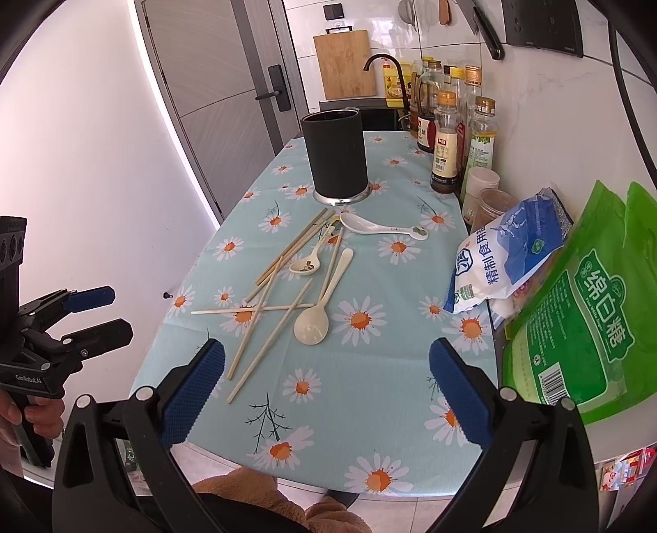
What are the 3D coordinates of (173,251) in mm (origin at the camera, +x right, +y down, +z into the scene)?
(-1054, -147, 1511)

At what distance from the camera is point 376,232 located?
388mm

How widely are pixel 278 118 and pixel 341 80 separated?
1.416ft

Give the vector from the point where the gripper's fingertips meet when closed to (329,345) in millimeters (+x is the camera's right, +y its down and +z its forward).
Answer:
(4, 47, 153)

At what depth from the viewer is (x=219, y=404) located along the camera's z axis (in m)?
0.247

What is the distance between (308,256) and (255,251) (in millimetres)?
100

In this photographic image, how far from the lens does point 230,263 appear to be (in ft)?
1.346

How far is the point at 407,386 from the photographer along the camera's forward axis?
0.233m

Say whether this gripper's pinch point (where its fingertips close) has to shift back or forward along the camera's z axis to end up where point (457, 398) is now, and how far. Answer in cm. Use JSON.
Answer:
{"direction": "back", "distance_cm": 5.3}

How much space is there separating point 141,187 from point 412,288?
160.8cm

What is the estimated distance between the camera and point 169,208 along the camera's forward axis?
143.7 centimetres

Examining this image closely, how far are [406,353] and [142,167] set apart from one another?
1.682 meters

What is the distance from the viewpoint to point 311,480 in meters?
0.181

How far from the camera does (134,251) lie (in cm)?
119.4

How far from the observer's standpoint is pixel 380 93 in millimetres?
988

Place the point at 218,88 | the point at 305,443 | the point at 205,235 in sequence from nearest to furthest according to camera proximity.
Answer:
the point at 305,443, the point at 218,88, the point at 205,235

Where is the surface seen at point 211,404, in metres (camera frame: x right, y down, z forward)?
(-0.136, 0.157, 0.248)

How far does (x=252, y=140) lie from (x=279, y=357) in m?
1.449

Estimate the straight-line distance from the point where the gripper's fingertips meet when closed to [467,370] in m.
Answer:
0.073

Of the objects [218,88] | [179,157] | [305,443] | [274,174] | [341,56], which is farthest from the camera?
[179,157]

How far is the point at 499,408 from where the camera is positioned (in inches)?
2.27

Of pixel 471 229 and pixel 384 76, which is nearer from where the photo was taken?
pixel 471 229

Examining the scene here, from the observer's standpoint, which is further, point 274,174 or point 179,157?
point 179,157

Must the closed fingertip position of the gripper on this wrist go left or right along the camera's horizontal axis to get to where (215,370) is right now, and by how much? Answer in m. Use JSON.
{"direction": "left", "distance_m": 0.050}

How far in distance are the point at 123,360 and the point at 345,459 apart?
155.4cm

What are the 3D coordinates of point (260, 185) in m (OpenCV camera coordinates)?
(-0.163, -0.217, 0.588)
